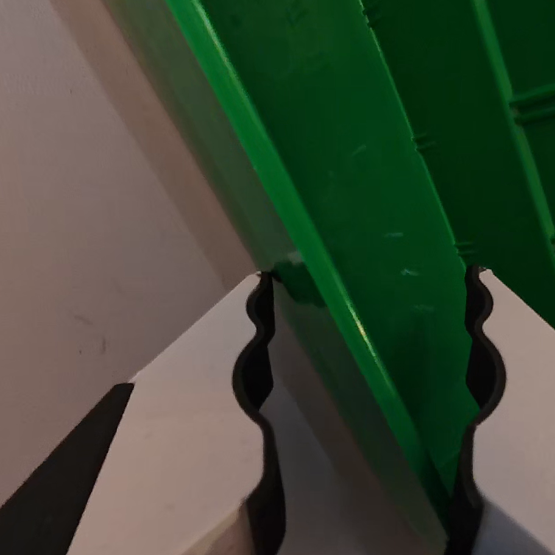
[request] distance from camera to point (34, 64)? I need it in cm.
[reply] 16.0 cm.
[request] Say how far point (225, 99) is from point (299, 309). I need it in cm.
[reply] 6.3 cm.
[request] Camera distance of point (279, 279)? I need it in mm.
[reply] 140 mm.
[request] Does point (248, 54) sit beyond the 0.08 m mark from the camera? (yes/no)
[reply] Yes.
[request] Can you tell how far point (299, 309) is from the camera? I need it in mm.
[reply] 137 mm.
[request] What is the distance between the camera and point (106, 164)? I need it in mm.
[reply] 167 mm.
